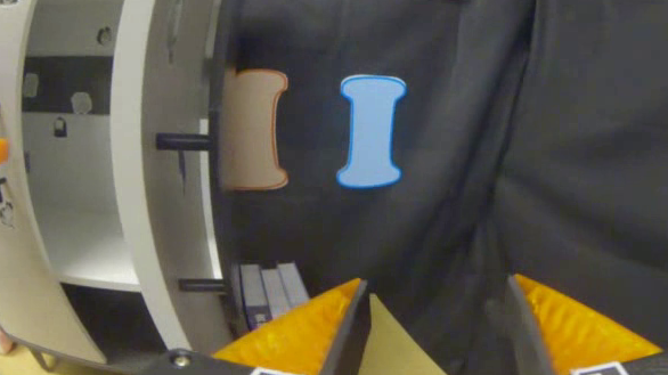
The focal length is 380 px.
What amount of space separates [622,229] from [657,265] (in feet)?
0.13

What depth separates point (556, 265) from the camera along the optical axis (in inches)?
9.65

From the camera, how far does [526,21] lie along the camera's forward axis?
0.23 meters

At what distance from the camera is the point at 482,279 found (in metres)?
0.33

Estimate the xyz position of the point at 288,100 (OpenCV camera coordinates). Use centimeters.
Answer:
(-3.1, -6.3, 23.5)

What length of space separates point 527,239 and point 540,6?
22.2 cm

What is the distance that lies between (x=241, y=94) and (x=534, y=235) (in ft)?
0.82

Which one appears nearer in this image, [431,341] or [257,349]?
[257,349]

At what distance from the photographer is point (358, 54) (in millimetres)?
229

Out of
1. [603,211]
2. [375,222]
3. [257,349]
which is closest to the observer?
[257,349]

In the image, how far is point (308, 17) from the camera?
0.21 metres

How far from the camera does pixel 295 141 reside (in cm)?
24.7

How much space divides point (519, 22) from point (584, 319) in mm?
248

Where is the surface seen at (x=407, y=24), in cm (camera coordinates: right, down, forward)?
(4.6, -12.7, 22.4)

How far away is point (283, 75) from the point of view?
22.8cm

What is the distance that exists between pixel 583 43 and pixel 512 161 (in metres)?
0.12

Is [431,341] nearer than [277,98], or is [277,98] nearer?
[277,98]

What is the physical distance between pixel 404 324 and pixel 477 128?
228mm

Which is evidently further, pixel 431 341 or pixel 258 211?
pixel 431 341

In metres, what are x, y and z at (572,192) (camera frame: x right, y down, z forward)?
(0.168, 0.009, 0.221)

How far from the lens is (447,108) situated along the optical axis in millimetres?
249

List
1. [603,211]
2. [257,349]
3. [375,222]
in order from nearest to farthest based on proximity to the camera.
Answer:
[257,349]
[603,211]
[375,222]

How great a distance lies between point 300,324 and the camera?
11.8cm
